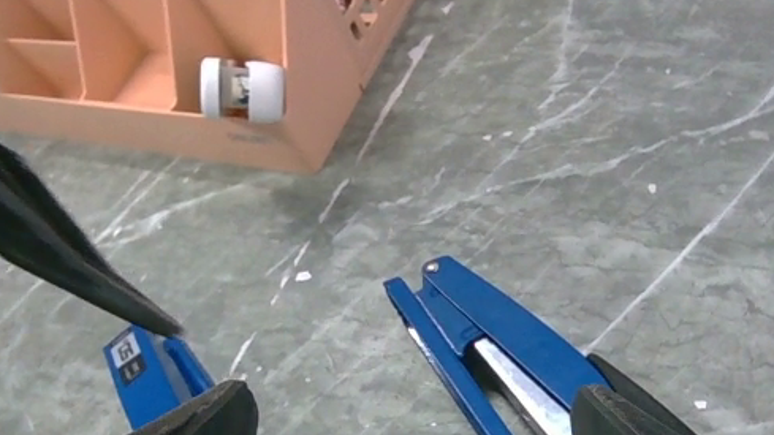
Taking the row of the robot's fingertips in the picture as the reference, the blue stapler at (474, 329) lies above it.
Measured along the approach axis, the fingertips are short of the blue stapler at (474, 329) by 9.6 cm.
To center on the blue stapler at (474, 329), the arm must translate right.
